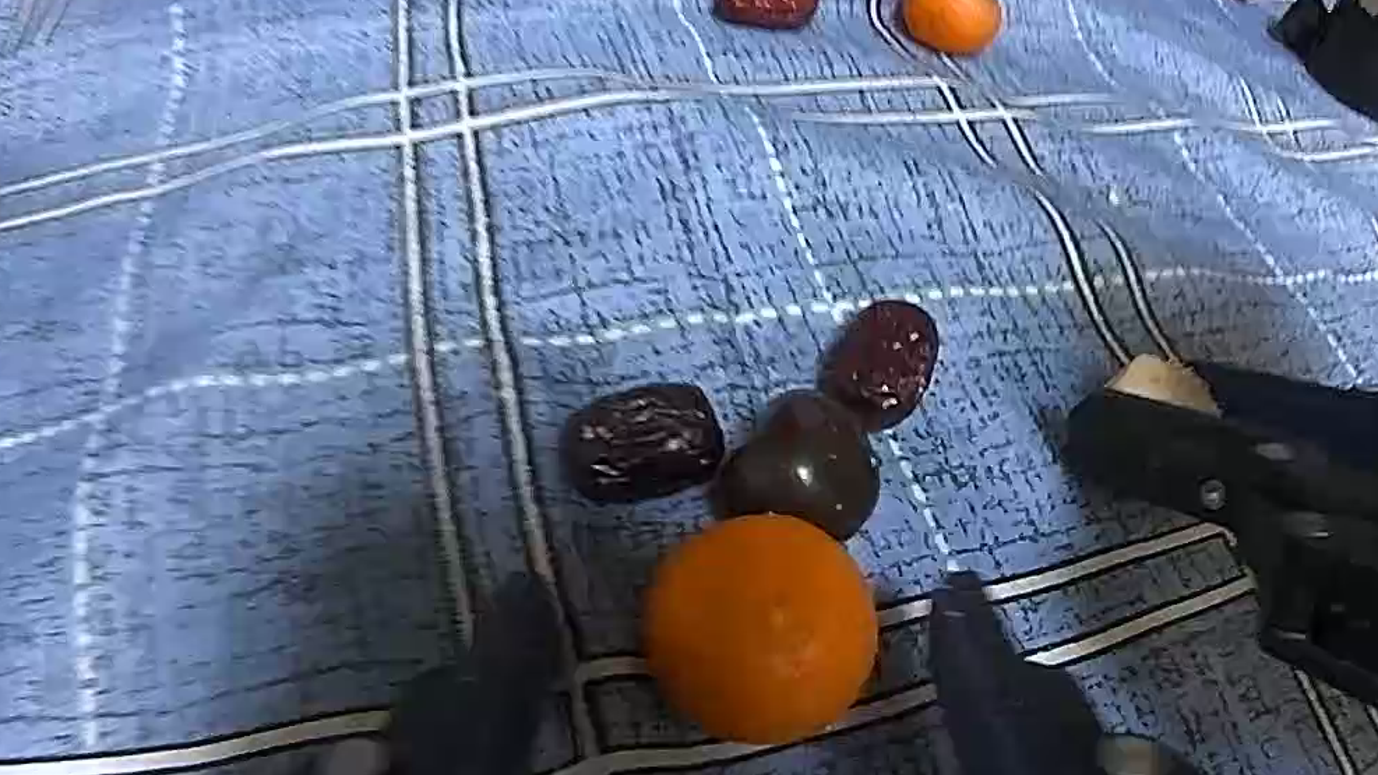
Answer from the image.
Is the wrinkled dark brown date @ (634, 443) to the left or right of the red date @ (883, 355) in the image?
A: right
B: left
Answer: B: left
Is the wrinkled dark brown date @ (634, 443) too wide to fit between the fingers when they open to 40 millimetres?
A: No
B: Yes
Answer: A: No
